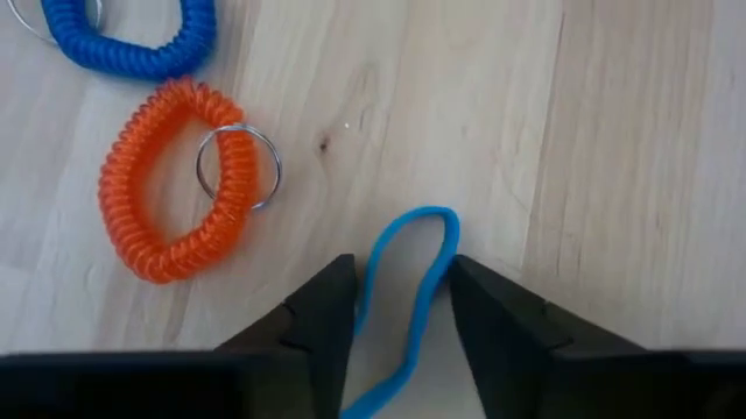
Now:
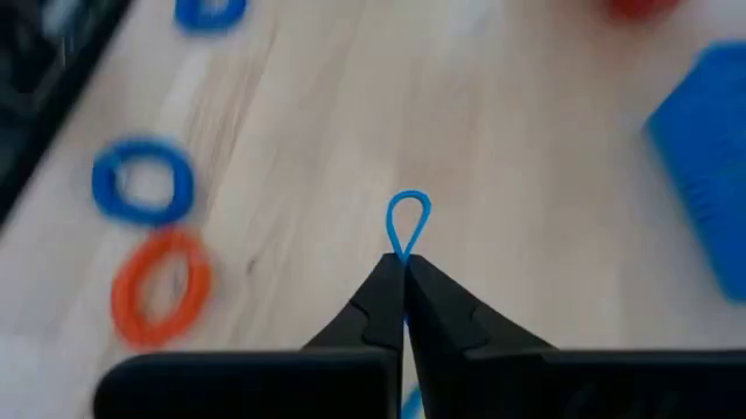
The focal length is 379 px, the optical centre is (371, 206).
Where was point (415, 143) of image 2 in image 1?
out of view
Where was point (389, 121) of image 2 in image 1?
out of view
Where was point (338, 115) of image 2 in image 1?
out of view
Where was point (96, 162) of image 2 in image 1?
out of view
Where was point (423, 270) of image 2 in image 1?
on the gripper
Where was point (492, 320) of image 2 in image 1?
on the gripper
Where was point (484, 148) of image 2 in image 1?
out of view
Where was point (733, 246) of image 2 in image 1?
out of view
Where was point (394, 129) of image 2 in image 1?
out of view
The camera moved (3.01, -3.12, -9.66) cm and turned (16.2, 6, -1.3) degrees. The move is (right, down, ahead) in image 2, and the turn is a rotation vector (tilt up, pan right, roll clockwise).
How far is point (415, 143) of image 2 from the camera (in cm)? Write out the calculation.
Match in image 1: out of view, so can't triangulate
Depth: about 23.2 cm
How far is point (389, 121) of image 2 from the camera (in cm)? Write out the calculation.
Match in image 1: out of view, so can't triangulate
Depth: about 23.5 cm
